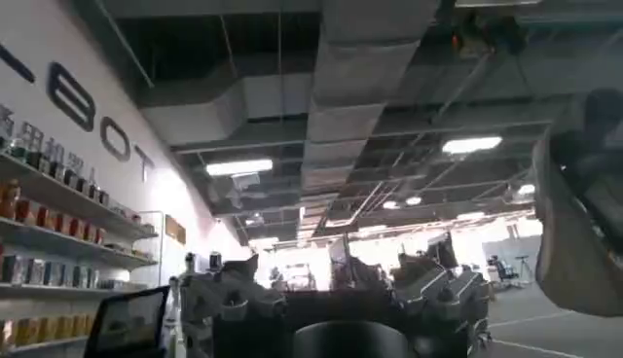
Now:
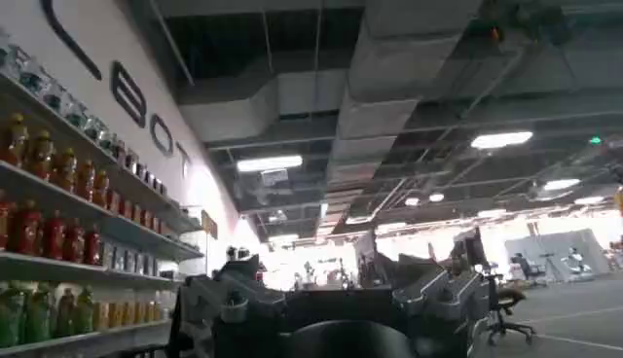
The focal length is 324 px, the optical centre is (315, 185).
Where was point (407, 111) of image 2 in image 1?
[374, 116]
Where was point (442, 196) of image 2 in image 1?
[419, 200]
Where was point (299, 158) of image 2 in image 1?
[269, 161]
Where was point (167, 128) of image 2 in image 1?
[123, 131]
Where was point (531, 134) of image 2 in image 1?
[500, 140]
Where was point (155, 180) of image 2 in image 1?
[92, 187]
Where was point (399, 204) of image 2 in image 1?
[378, 207]
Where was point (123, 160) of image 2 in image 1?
[46, 167]
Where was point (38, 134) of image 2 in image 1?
out of view
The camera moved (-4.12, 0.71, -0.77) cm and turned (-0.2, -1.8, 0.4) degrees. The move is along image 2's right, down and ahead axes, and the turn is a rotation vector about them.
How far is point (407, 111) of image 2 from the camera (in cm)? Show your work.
In image 1: (374, 116)
Lens distortion: small
Corrected for the turn = (374, 116) rotated by (0.2, 1.8, -0.4) degrees = (384, 114)
Parallax in x = 384 - 407 = -23 px
Pixels from centre = 384 - 315 = 69 px
Depth = (focal length * move right - pixels from centre * move ahead) / parallax = (324 * (-4.12) - 69 * (-0.77)) / (-23) = (-1334.88 - (-53.13)) / (-23) = -1281.75 / (-23) = 55.7 cm
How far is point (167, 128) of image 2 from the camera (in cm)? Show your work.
In image 1: (123, 131)
Lens distortion: small
Corrected for the turn = (123, 131) rotated by (0.2, 1.8, -0.4) degrees = (136, 132)
Parallax in x = 136 - 167 = -31 px
Pixels from centre = 136 - 315 = -179 px
Depth = (focal length * move right - pixels from centre * move ahead) / parallax = (324 * (-4.12) - (-179) * (-0.77)) / (-31) = (-1334.88 - 137.83) / (-31) = -1472.71 / (-31) = 47.5 cm
